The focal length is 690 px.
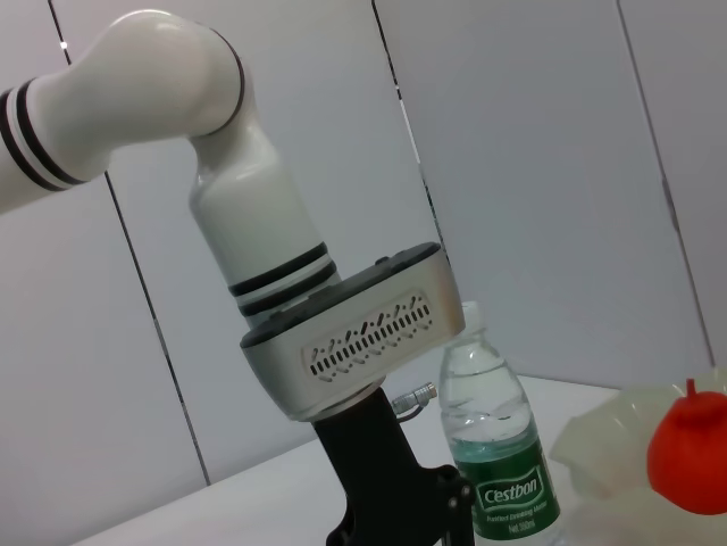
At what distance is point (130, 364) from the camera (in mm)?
827

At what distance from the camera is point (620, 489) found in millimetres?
489

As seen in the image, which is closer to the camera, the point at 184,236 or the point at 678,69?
the point at 678,69

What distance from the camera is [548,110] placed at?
2.362 ft

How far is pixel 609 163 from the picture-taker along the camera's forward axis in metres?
0.670

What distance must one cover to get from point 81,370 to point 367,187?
1.396 feet

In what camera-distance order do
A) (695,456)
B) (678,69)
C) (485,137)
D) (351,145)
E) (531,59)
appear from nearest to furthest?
(695,456), (678,69), (531,59), (485,137), (351,145)

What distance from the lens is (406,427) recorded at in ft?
2.750

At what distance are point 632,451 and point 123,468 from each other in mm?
583

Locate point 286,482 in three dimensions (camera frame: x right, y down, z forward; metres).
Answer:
(-0.093, 0.231, 0.766)

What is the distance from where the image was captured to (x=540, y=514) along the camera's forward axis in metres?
0.445

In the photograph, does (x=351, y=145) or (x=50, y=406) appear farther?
(x=351, y=145)

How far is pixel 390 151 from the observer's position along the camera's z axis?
3.119 feet

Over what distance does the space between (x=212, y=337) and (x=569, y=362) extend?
1.430ft

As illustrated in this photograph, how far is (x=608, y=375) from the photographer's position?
765mm

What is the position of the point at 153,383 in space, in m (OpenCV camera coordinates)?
(-0.263, 0.132, 0.837)

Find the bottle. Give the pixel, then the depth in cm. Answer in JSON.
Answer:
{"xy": [495, 466], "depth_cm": 44.0}

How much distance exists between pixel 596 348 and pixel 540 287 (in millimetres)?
99
